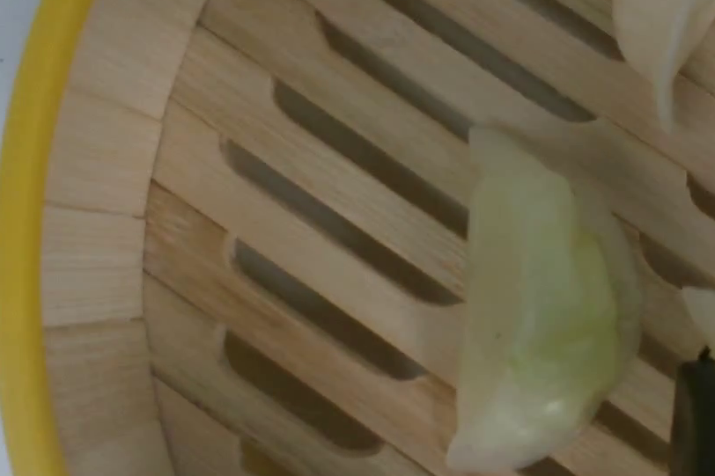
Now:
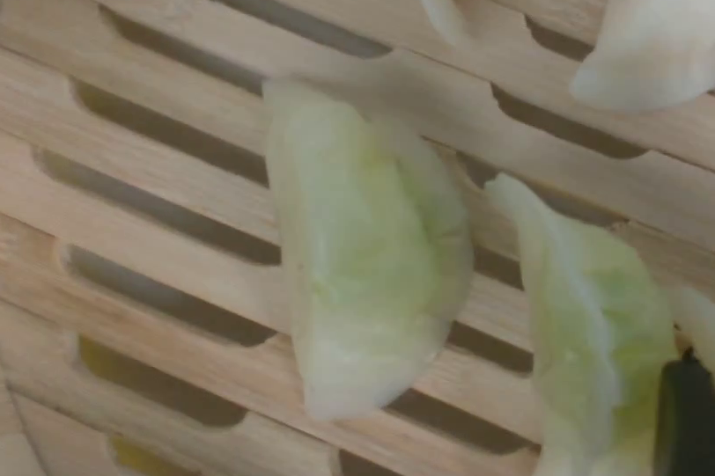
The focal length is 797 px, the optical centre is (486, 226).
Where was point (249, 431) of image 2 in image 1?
[382, 464]
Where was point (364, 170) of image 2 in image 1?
[571, 247]
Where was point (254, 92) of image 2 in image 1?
[456, 134]
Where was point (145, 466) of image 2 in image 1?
[271, 475]
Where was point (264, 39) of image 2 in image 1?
[474, 81]
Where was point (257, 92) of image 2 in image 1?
[460, 136]
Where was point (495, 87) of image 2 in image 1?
[690, 177]
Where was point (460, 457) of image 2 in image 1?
out of view
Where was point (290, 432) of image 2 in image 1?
[422, 473]
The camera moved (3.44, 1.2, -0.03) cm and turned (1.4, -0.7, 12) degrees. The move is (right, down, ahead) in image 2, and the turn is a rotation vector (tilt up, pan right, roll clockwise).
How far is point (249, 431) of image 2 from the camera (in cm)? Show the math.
Same point in image 1: (382, 464)
Lens distortion: small
Corrected for the turn = (382, 464) rotated by (-1.4, 0.7, -12) degrees = (445, 501)
Parallax in x = 445 - 249 = 196 px
Pixels from centre = 445 - 486 = -41 px
Depth = (focal length · move right - pixels from centre · move ahead) / parallax = (797 · 3.44 - (-41) · (-0.03)) / 196 = (2741.68 - 1.23) / 196 = 2740.45 / 196 = 14.0 cm
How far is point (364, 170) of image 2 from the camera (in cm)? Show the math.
Same point in image 1: (571, 247)
Lens distortion: small
Corrected for the turn = (571, 247) rotated by (-1.4, 0.7, -12) degrees = (585, 247)
Parallax in x = 585 - 364 = 221 px
Pixels from centre = 585 - 486 = 99 px
Depth = (focal length · move right - pixels from centre · move ahead) / parallax = (797 · 3.44 - 99 · (-0.03)) / 221 = (2741.68 - (-2.97)) / 221 = 2744.65 / 221 = 12.4 cm
